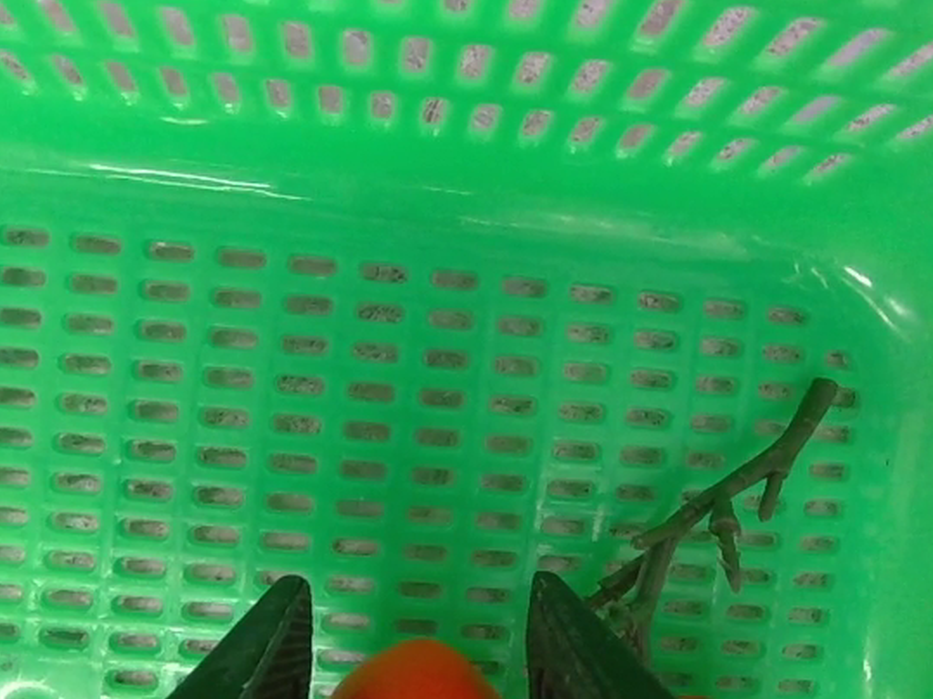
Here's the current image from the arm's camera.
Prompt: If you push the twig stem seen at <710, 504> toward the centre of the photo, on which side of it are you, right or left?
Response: Right.

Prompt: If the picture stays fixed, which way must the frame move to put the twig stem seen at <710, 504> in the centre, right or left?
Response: Right.

